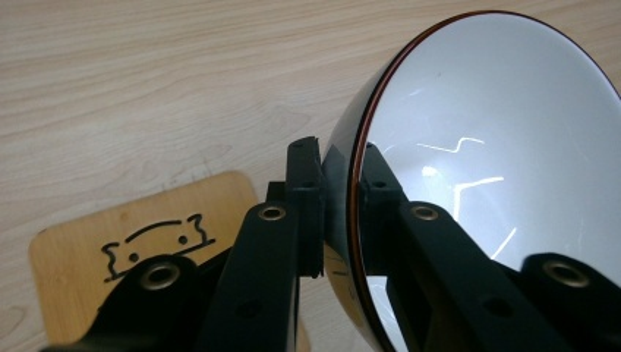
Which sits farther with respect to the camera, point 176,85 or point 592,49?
point 592,49

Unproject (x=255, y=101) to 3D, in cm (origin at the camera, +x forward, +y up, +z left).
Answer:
(25.2, 5.9, 4.4)

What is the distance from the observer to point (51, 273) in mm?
191

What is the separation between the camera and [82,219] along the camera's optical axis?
0.661 feet

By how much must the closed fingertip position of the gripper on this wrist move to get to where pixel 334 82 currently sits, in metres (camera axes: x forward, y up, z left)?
(0.164, 0.075, -0.016)

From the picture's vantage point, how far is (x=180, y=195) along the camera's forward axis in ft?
0.717

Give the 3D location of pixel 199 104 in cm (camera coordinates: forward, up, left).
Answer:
(24.1, 5.4, 8.4)

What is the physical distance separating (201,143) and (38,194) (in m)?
0.106

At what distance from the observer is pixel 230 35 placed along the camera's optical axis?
26.3 cm

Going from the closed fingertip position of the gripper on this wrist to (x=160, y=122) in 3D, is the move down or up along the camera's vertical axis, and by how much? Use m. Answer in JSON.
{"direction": "up", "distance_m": 0.035}

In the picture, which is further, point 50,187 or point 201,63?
point 201,63

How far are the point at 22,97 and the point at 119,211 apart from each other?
0.347 feet

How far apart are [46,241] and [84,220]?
23mm

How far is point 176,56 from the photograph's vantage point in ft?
0.813

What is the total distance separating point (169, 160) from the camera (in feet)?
0.739

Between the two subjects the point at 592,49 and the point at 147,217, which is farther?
the point at 592,49

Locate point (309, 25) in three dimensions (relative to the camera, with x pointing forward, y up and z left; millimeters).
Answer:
(282, 134, 1)

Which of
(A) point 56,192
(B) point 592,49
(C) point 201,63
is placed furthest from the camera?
(B) point 592,49

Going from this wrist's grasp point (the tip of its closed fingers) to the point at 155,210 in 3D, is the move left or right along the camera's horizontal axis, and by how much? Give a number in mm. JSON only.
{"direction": "left", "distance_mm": 108}

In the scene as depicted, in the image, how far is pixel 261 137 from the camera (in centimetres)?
24.5

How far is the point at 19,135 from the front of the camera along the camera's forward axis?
209mm

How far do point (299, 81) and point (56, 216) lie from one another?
19.6 centimetres

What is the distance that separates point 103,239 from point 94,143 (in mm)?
68

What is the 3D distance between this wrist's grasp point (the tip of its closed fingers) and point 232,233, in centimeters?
13.2

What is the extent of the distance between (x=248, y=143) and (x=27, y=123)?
0.481 ft

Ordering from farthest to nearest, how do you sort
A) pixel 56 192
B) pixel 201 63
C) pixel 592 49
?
1. pixel 592 49
2. pixel 201 63
3. pixel 56 192

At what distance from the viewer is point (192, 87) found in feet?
0.799
